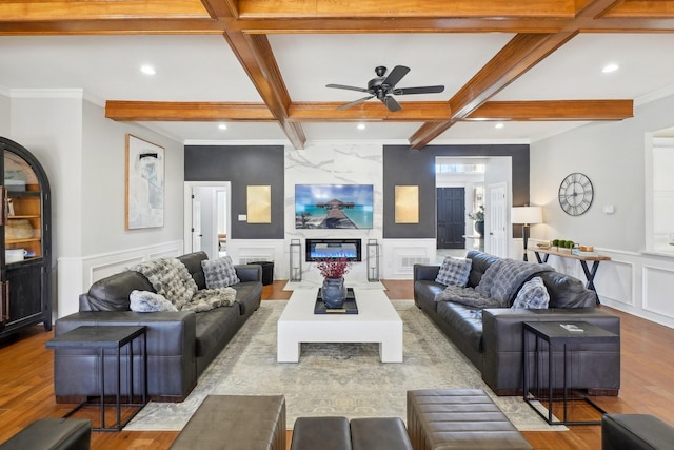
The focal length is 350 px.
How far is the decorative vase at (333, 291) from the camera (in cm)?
341.2
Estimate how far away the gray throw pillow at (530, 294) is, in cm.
287.7
